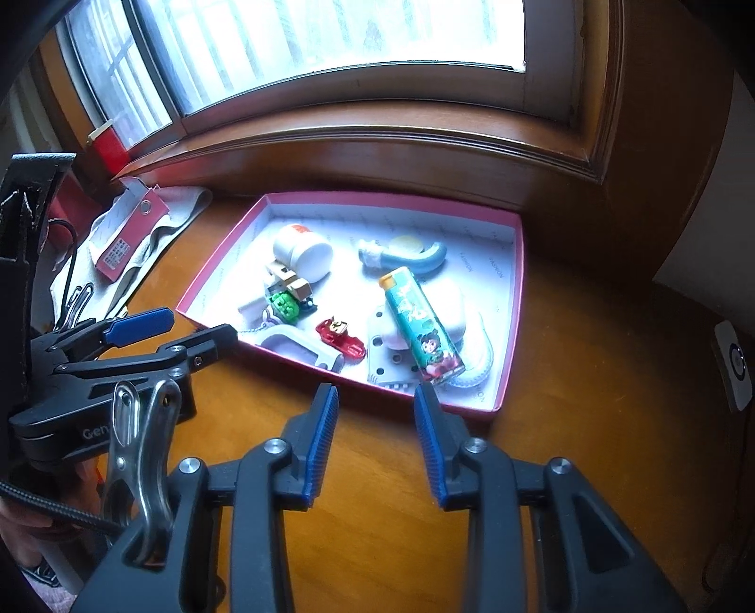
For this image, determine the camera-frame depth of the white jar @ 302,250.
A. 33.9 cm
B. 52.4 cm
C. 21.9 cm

C.

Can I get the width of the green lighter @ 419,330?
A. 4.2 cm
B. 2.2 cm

B.

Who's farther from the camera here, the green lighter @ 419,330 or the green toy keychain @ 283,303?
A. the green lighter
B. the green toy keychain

B.

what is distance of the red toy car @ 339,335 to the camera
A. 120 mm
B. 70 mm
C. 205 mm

C.

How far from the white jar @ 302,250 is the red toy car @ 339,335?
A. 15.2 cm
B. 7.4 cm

B.

